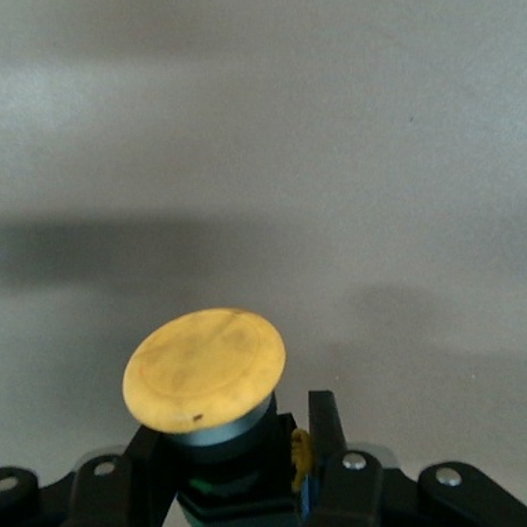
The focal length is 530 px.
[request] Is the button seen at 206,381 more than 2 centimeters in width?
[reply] yes
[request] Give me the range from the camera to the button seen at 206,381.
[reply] 12 centimeters
